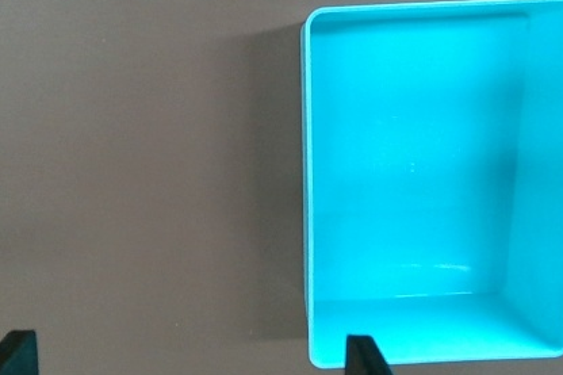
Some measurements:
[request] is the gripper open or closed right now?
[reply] the gripper is open, with its two fingertips spread well apart.
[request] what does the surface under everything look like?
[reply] a plain grayish-brown surface
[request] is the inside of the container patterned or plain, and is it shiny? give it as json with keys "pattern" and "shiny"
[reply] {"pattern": "plain", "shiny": true}
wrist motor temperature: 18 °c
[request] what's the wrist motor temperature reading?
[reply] the wrist motor is reading 18 °c.
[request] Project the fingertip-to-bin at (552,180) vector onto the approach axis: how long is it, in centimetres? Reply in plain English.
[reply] The axial distance from the jaws to the bin at (552,180) is 31.4 centimetres.
